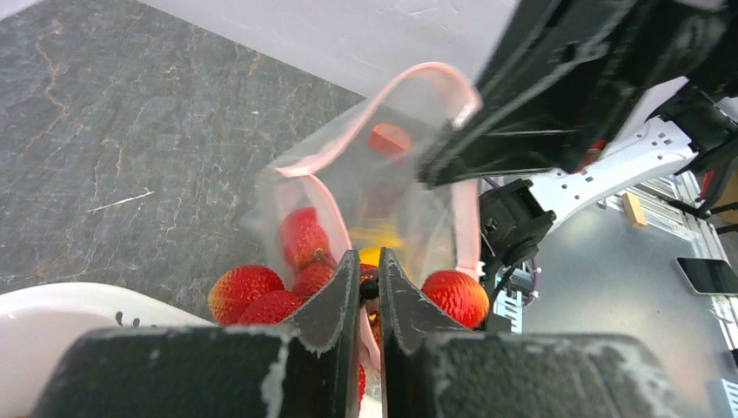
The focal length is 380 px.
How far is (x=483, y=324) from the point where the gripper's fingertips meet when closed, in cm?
38.7

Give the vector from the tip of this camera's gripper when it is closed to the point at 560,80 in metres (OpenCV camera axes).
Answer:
(0.089, -0.079, 0.026)

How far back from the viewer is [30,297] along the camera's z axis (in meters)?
0.231

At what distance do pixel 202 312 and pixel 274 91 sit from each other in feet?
1.259

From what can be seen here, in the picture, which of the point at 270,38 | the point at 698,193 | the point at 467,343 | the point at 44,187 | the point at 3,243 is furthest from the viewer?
the point at 698,193

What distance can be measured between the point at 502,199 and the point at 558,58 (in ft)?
0.956

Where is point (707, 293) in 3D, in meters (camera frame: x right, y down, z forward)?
(0.582, 0.145, 0.651)

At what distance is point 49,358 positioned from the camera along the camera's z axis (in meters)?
0.263

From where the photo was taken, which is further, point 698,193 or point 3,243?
point 698,193

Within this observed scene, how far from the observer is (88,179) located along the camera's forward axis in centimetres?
44.0

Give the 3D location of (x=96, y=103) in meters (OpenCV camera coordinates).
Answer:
(-0.379, -0.145, 0.505)

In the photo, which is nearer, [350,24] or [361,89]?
[350,24]

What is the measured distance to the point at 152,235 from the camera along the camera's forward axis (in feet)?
1.398

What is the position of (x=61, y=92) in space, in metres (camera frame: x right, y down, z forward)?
(-0.418, -0.156, 0.496)

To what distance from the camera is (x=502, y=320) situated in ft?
1.644

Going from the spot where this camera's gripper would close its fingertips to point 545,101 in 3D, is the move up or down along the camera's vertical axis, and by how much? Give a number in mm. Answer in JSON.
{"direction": "up", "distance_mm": 71}

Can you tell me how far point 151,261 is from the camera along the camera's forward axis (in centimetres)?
41.0

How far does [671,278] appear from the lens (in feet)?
2.156

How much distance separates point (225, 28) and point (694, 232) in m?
1.006

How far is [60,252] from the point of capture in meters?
0.387

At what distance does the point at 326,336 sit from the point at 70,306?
0.824ft

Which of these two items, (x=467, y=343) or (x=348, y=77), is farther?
(x=348, y=77)

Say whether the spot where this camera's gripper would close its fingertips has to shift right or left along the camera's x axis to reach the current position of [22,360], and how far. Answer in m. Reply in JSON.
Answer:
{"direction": "left", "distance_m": 0.236}

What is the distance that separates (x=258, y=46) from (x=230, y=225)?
38.6 centimetres

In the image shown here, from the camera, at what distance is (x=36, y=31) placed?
1.786 feet

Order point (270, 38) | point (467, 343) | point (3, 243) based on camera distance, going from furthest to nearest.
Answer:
point (270, 38) > point (3, 243) > point (467, 343)

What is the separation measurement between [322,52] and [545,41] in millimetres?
595
